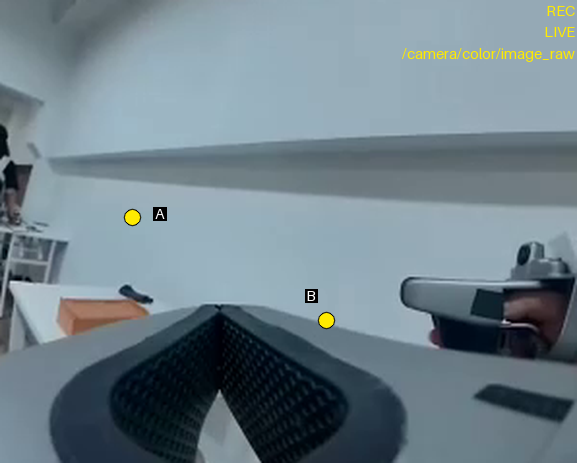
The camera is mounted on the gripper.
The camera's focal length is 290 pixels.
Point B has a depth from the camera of 1.06 metres.
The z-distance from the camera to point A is 1.66 metres.
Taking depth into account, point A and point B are 1.30 metres apart.
